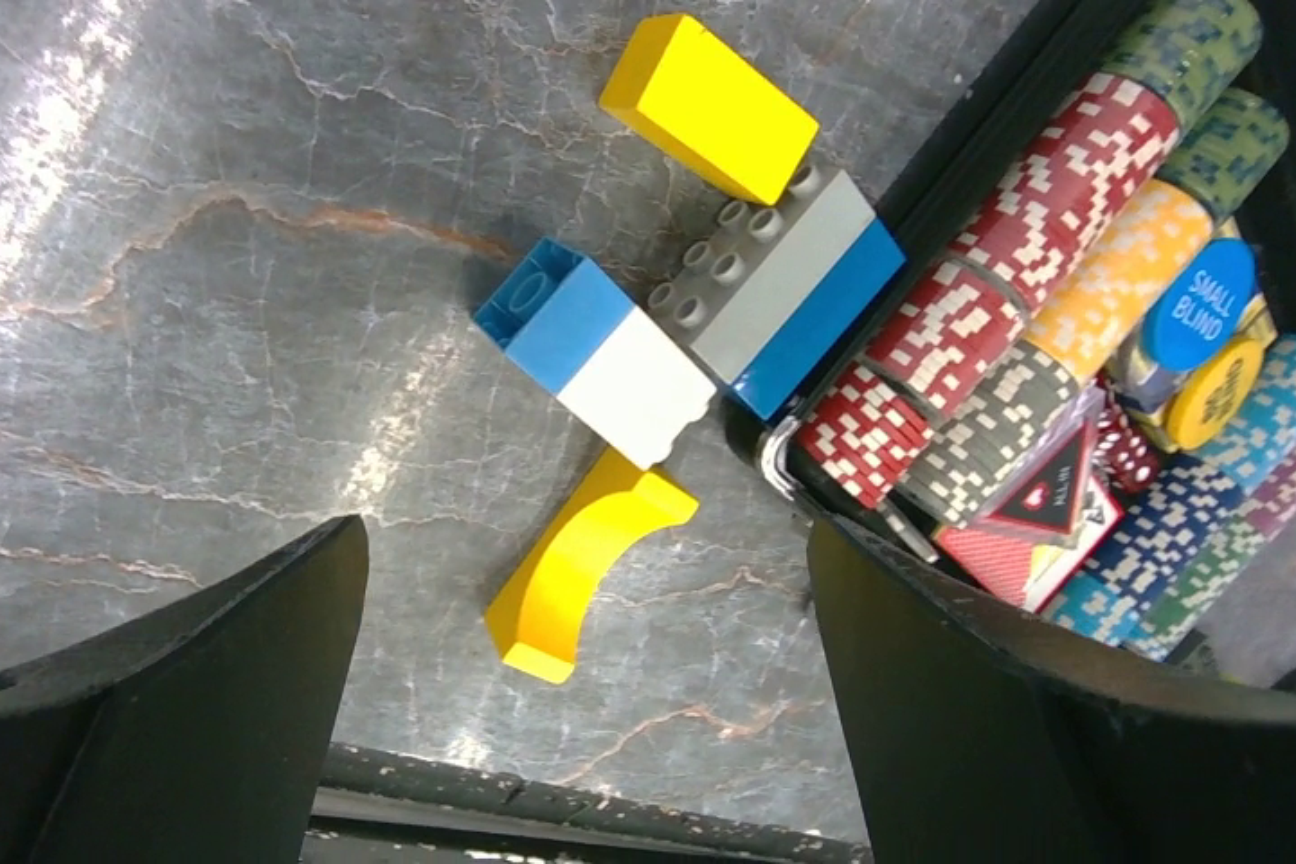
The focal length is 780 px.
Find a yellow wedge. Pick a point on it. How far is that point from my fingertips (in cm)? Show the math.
Where the fingertips would meet: at (586, 531), depth ≈ 14.9 cm
Yellow wedge: at (708, 107), depth ≈ 19.4 cm
Forward = object depth - fingertip depth = 19.4 - 14.9 = 4.5 cm
Right of the fingertips ≈ 3.0 cm
Down from the fingertips ≈ -10.0 cm
Straight-line distance = √(forward² + right² + down²) = √(4.5² + 3.0² + (-10.0)²) = 11.4 cm
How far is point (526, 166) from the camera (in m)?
0.21
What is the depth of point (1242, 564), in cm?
35.6
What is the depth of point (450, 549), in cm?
24.6
